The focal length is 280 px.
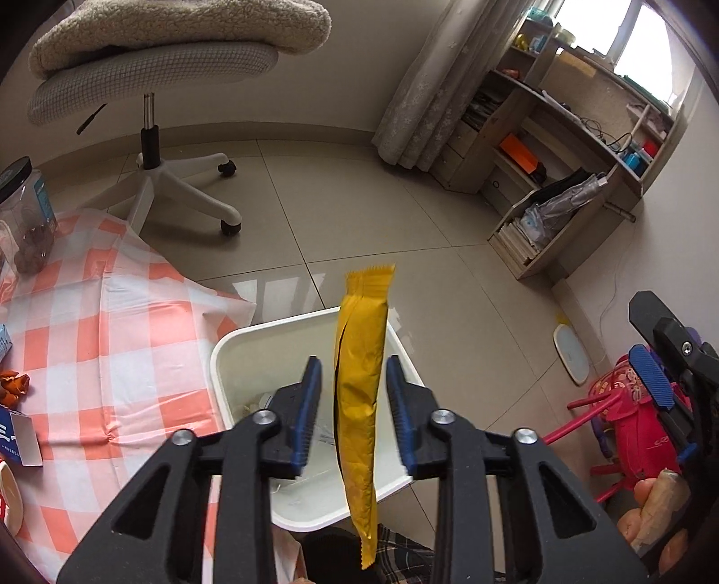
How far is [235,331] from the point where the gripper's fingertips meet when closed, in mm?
195

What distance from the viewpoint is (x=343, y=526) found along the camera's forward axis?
1.259 ft

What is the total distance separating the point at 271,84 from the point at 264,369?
3.680ft

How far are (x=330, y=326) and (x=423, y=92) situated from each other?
106.4cm

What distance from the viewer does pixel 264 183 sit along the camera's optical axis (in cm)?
86.8

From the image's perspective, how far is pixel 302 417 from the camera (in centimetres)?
8.0

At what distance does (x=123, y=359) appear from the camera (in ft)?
0.699

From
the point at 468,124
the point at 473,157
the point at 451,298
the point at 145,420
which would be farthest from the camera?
the point at 473,157

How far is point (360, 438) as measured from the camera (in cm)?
10.4

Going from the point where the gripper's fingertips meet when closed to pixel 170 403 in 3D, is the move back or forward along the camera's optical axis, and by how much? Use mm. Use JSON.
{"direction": "forward", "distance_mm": 83}

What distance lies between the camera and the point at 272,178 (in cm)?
89.8

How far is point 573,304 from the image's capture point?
1035 mm

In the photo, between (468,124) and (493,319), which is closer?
(493,319)

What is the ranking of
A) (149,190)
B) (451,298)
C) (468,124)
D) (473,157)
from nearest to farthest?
(149,190) < (451,298) < (468,124) < (473,157)

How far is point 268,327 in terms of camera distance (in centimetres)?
29.6

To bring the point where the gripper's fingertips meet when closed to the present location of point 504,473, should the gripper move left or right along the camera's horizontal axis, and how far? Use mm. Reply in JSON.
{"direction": "right", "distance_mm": 45}

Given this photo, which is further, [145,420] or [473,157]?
[473,157]

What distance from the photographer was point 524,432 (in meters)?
0.065

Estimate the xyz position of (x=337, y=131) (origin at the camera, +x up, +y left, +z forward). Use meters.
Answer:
(0.813, 0.081, 1.180)

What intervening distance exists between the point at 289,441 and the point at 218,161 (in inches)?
37.03

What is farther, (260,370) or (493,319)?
(493,319)

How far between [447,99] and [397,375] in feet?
4.094

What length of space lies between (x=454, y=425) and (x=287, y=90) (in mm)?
1279

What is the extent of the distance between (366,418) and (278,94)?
4.116ft

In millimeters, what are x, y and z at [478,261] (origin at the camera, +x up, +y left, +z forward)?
(144, -500, 1026)

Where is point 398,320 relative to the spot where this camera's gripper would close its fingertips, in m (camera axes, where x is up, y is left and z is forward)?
(-0.027, -0.118, 0.592)

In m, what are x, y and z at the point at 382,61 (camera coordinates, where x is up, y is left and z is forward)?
(1.072, -0.129, 0.914)
